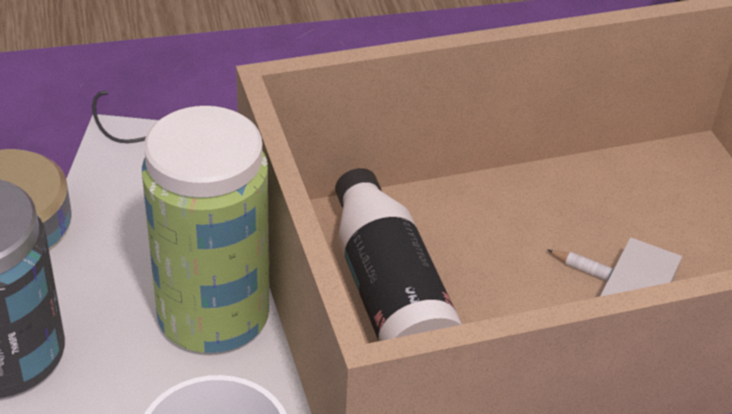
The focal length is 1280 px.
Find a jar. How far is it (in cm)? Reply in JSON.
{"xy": [207, 228], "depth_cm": 72.5}
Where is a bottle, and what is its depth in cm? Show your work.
Location: (389, 261)
Opposite edges: (349, 269), (422, 240)
Size in pixels = sqrt((422 - 349)^2 + (269 - 240)^2) = 79 px
Actual size ≈ 5.0 cm
Depth = focal length * actual size / size in pixels = 1280 * 5.0 / 79 = 81.0 cm
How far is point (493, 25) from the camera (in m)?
1.080
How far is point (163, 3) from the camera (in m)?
2.249
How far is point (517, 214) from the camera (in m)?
0.907
